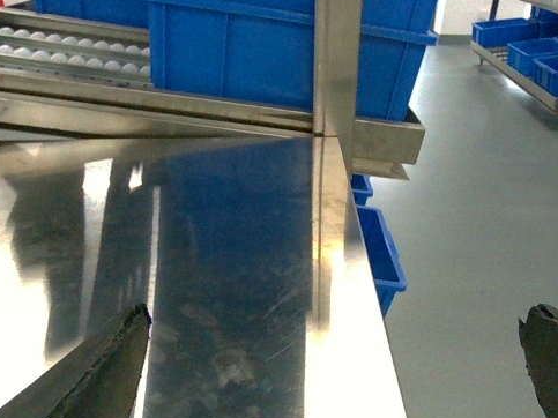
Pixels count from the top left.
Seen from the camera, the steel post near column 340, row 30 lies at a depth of 66.4 centimetres.
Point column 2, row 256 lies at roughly 47.3 centimetres from the camera.
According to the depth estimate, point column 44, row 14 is 116.2 centimetres from the camera.
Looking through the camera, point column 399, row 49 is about 75.8 centimetres away.
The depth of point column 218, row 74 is 80.5 centimetres.
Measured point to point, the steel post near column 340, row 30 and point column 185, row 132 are 29.0 centimetres apart.
